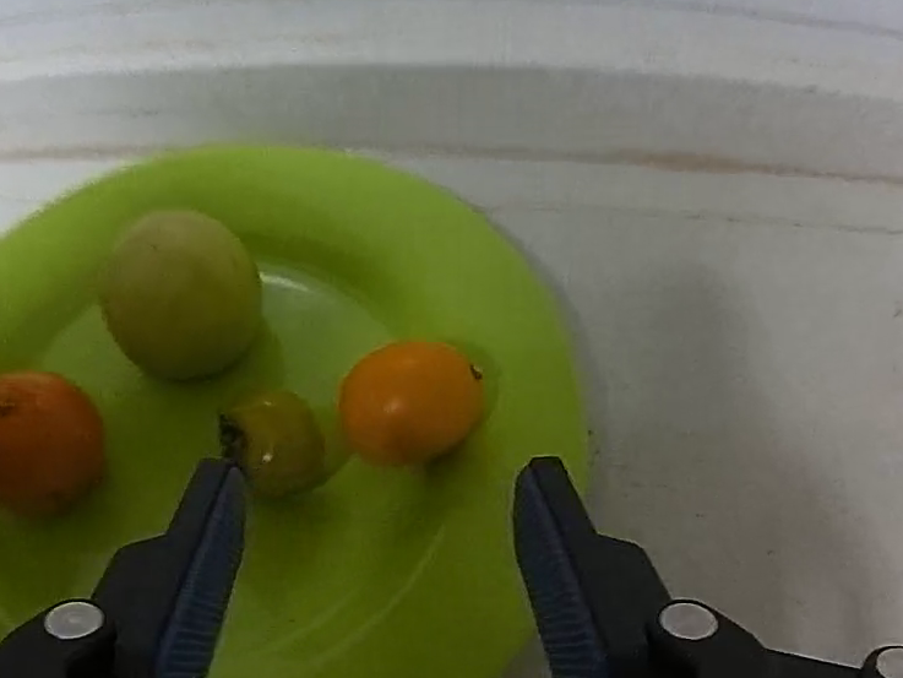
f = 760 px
width of the small orange at pixel <412, 401> (centimetres)	4
the green plate distance to camera (centimetres)	18
the small orange at pixel <412, 401> depth (from camera) (centimetres)	19
